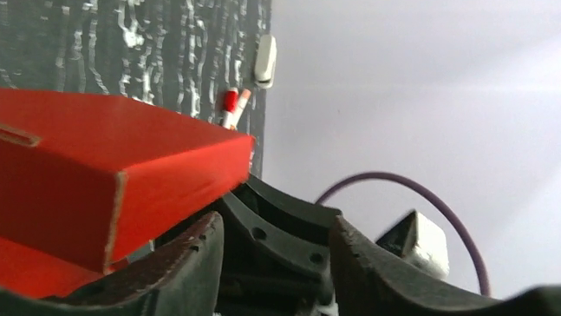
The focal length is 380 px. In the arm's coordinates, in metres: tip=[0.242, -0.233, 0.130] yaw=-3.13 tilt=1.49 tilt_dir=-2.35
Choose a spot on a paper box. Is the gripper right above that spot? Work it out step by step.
Paper box: pixel (68, 161)
Spot straight below the gripper: (1, 214)
Gap right in the image: about -0.063 m, ignoring height (the point only appears right of the landing spot because of the viewpoint)
Gap up in the image: about 0.027 m
Image right, in the arm's axes = (cos(yaw), sin(yaw)) = (cos(-3.13), sin(-3.13)) = (-1.000, -0.012)
Image up, in the arm's axes = (-sin(yaw), cos(yaw)) = (0.012, -1.000)
Move = gap right * image right + gap up * image up = -0.063 * (-1.000, -0.012) + 0.027 * (0.012, -1.000) = (0.063, -0.026) m
New position = tip + move = (0.242, -0.233) + (0.063, -0.026) = (0.305, -0.259) m
Distance to move = sqrt(0.063^2 + (-0.026)^2) = 0.068 m
Lined up (within 0.02 m)? 0.068 >= 0.02, so no
